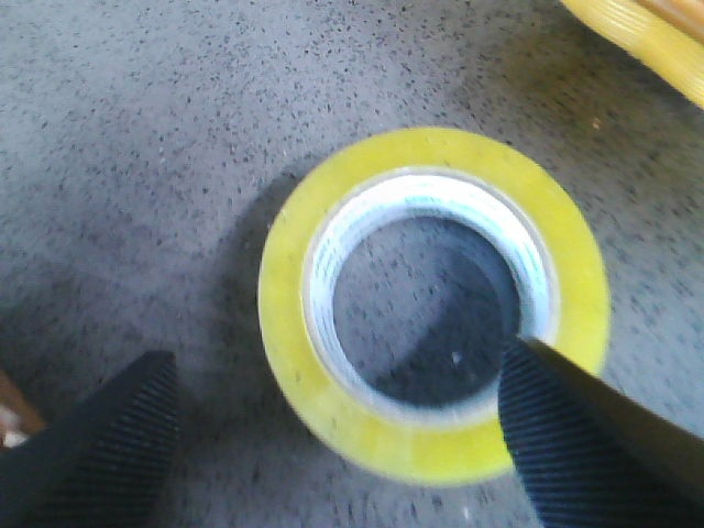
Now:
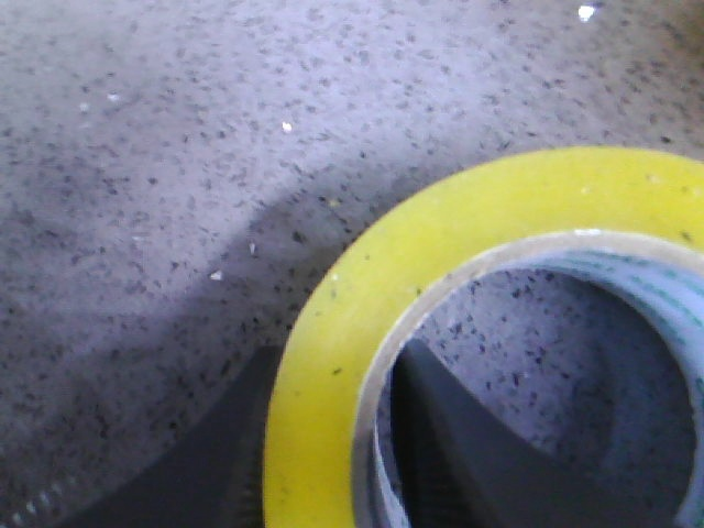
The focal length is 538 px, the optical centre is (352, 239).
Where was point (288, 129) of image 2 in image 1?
[286, 153]
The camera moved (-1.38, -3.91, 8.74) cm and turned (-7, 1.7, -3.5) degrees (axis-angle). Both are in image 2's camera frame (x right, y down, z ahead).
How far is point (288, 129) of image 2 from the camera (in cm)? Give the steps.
In image 1: (286, 153)
Lens distortion: small
With the camera's turn undone = (286, 153) rotated by (7, -1.7, 3.5) degrees = (275, 79)
Disparity in y = 79 - 129 = -50 px
Pixels from centre = 79 - 239 = -160 px
Depth = (focal length * move down - pixels from centre * move ahead) / disparity = (538 * (-3.91) - (-160) * 8.74) / (-50) = (-2103.58 - (-1398.4)) / (-50) = -705.18 / (-50) = 14.1 cm
